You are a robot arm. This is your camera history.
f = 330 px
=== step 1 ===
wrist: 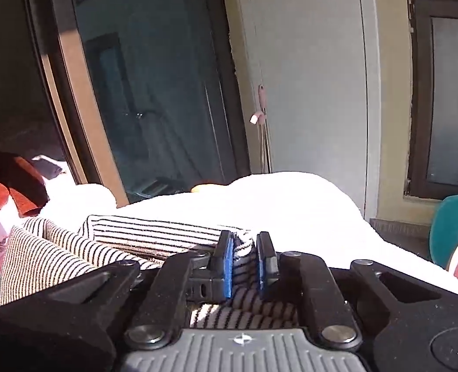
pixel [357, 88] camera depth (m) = 1.4
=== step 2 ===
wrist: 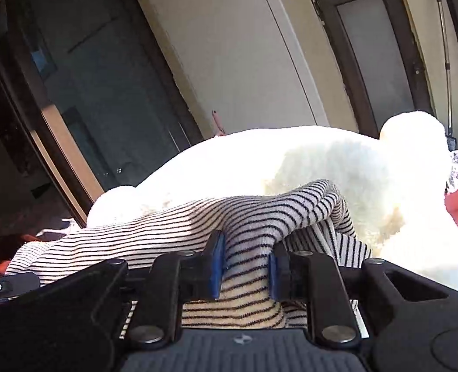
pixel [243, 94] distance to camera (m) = 1.7
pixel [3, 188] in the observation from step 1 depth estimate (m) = 1.2
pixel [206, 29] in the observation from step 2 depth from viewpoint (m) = 1.6
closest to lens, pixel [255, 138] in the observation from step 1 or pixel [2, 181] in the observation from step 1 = pixel [2, 181] in the observation from step 1
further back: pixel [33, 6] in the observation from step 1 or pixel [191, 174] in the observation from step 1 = pixel [191, 174] in the observation from step 1
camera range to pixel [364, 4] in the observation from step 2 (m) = 1.3
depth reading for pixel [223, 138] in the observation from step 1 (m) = 1.7
